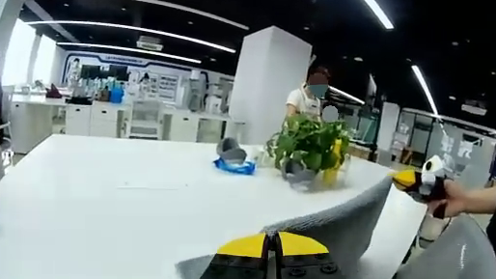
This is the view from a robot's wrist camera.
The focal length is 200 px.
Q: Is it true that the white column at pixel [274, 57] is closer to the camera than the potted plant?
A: no
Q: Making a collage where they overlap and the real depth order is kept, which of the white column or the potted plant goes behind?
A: the white column
